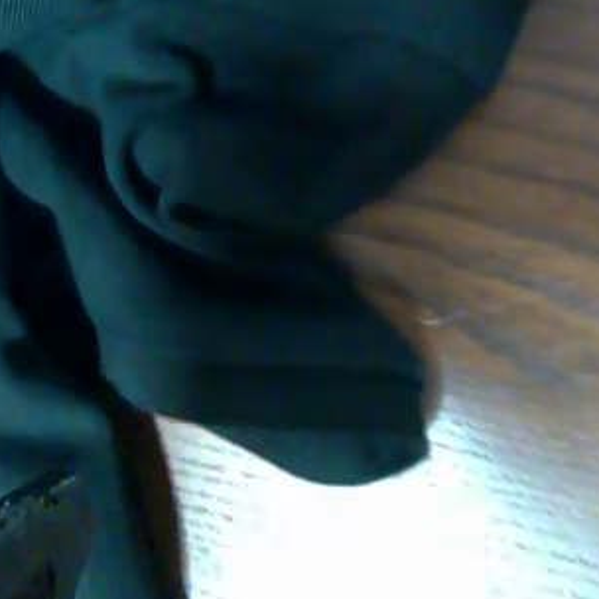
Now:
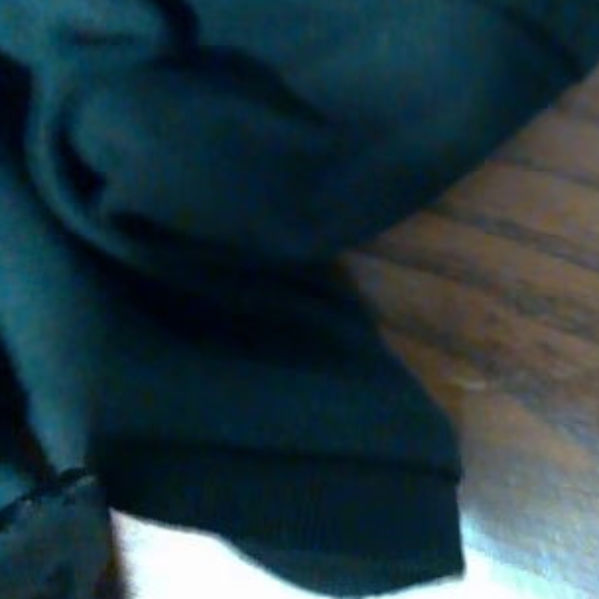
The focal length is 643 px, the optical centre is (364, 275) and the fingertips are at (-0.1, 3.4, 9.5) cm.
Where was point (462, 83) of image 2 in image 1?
[402, 107]
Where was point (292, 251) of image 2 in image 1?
[293, 231]
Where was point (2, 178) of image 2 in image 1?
[82, 191]
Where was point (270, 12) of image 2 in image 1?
[266, 61]
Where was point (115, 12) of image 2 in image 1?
[156, 69]
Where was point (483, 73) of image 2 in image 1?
[416, 97]
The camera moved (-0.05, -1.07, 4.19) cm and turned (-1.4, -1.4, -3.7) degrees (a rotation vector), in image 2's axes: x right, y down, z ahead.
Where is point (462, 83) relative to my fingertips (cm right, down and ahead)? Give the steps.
Same point in image 1: (402, 107)
Lens distortion: small
Corrected for the turn = (402, 107) rotated by (1.4, 1.4, 3.7) degrees = (429, 93)
Shift in x = 429 - 462 = -33 px
Pixels from centre = 429 - 364 = 65 px
Depth = (focal length * move right - pixels from centre * move ahead) / shift = (643 * (-0.05) - 65 * 4.19) / (-33) = (-32.15 - 272.35) / (-33) = -304.5 / (-33) = 9.2 cm
Right of the camera = (x - centre x) * depth / focal length = (462 - 364) * 9.2 / 643 = 1.4 cm
Down from the camera = (y - centre y) * depth / focal length = (83 - 275) * 9.2 / 643 = -2.7 cm
Offset = (right, down, depth) - fingertips = (1.4, -2.7, 9.2) - (-0.1, 3.4, 9.5) = (1.5, -6.1, -0.3) cm
Between the fingers? no
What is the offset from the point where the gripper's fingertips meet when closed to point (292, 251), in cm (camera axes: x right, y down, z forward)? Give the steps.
Same point in image 1: (293, 231)
Lens distortion: small
Corrected for the turn = (293, 231) rotated by (1.4, 1.4, 3.7) degrees = (312, 211)
Shift in y = 211 - 251 = -40 px
Pixels from centre = 211 - 275 = -64 px
Depth = (focal length * move down - pixels from centre * move ahead) / shift = (643 * (-1.07) - (-64) * 4.19) / (-40) = (-688.01 - (-268.16)) / (-40) = -419.85 / (-40) = 10.5 cm
Right of the camera = (x - centre x) * depth / focal length = (292 - 364) * 10.5 / 643 = -1.2 cm
Down from the camera = (y - centre y) * depth / focal length = (251 - 275) * 10.5 / 643 = -0.4 cm
Offset = (right, down, depth) - fingertips = (-1.2, -0.4, 10.5) - (-0.1, 3.4, 9.5) = (-1.1, -3.8, 1.0) cm
Between the fingers? no
